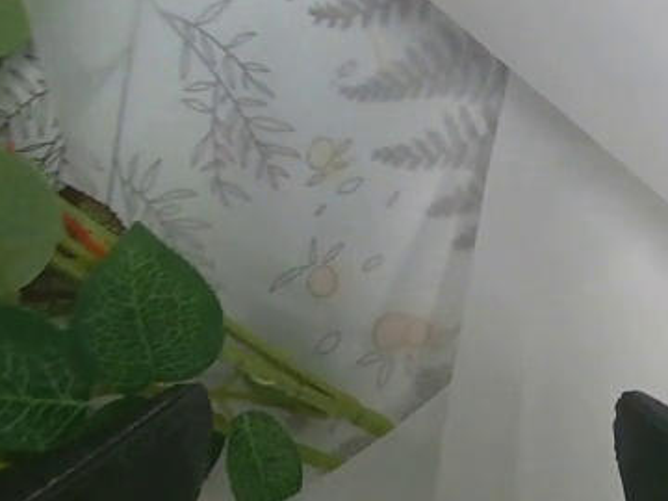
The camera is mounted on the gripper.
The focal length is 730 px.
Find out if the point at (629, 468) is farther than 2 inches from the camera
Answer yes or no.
yes
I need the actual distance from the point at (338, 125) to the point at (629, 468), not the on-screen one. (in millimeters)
Around 110 millimeters.
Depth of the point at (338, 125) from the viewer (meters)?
About 0.191 meters.
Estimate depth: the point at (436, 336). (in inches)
That's 8.1 inches.
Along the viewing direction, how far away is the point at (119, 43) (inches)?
Somewhere near 7.2 inches.
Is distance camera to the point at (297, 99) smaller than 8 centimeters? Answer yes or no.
no
